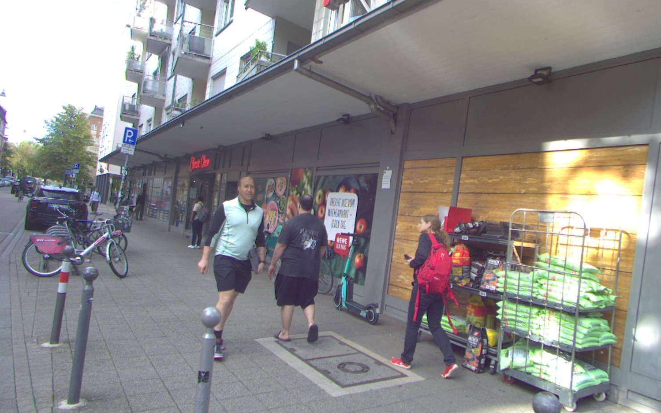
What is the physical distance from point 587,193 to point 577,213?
23 cm

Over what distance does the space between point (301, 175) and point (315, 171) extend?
0.65 m

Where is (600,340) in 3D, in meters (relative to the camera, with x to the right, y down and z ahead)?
(2.47, 1.17, 3.77)

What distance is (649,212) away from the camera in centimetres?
399

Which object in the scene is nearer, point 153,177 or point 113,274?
point 113,274

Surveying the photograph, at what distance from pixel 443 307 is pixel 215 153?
1292 centimetres

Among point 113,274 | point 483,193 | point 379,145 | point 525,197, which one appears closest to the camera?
point 525,197

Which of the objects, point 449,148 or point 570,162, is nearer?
point 570,162

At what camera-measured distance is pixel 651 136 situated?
4.05 metres

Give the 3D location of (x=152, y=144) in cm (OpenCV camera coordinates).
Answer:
(-713, -238, 1819)

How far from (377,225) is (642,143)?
407cm

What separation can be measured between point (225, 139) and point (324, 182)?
18.6ft

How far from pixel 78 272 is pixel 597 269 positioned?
27.0ft

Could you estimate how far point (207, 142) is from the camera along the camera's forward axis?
1510 cm

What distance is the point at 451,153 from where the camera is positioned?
6.23 metres

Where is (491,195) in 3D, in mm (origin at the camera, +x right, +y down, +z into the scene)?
(2104, -141, 5593)

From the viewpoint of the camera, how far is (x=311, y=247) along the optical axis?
16.5 ft

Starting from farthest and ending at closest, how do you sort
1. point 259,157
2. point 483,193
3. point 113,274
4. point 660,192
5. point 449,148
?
point 259,157 > point 113,274 > point 449,148 > point 483,193 > point 660,192

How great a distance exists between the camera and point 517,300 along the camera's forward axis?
4315 millimetres

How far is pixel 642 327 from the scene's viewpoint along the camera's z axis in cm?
388

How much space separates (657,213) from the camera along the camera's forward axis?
3.93 meters

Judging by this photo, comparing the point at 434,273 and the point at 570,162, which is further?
the point at 570,162

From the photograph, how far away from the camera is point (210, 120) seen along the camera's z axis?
11.5m
